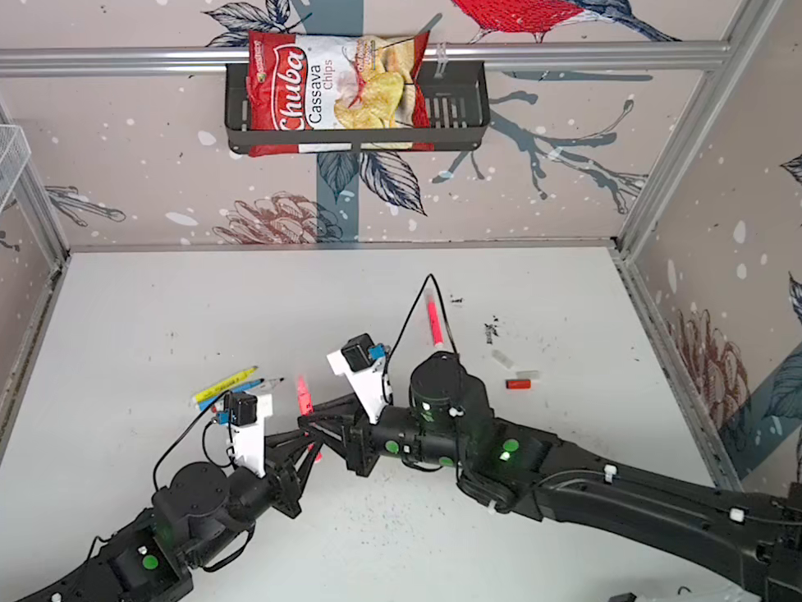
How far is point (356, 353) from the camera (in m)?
0.64
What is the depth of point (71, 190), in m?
1.17
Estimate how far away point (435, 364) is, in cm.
61.0
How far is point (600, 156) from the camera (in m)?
1.11
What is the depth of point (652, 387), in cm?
102.4
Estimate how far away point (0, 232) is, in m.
1.08
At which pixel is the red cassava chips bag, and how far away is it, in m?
(295, 80), 0.891 m
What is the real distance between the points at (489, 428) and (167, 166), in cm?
79.3
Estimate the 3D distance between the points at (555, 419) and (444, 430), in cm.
47.7
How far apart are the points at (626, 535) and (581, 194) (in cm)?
83.6
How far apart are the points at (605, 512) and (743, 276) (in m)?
0.62
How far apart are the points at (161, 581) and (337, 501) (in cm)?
36.2
